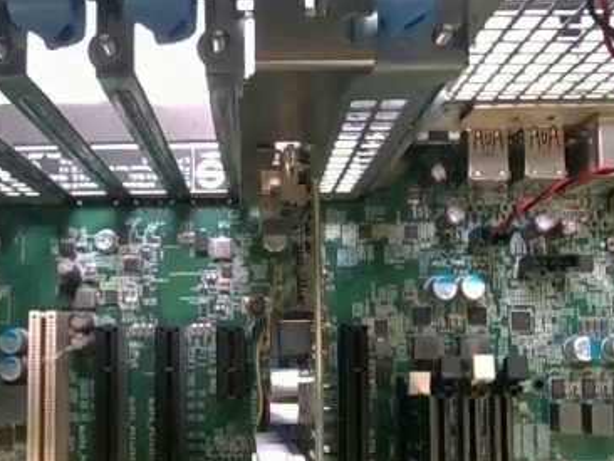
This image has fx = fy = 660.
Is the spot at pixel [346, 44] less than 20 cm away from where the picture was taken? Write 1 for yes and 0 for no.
1

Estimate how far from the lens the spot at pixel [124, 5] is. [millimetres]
111 mm.

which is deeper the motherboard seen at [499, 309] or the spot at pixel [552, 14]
The motherboard seen at [499, 309].

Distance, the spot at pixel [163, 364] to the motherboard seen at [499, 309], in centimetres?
11.5 cm.

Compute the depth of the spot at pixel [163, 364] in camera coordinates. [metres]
0.216 m.

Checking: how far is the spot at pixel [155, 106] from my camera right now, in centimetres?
14.2 cm.

